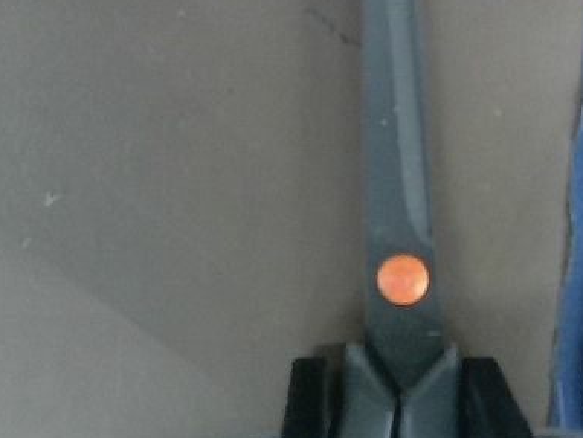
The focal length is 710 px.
Q: How much distance separates the camera from the point at (347, 150)? (Unit: centimetres) Round it. Number only.
A: 14
Q: Find the real distance, not the image one, between the point at (515, 106) and the point at (237, 283). (Unit: centimetres) Round it. Number only.
A: 7
Q: What distance is the point at (570, 92) from the camera at? (Unit: centimetres) Round it. Number only.
A: 14
Q: how far is it the point at (316, 3) to the point at (570, 92)
(Unit: centimetres) Round it. Number only.
A: 5
Q: Between the point at (472, 25) and the point at (347, 150), how far is it? (Unit: centimetres) Round it. Number only.
A: 4
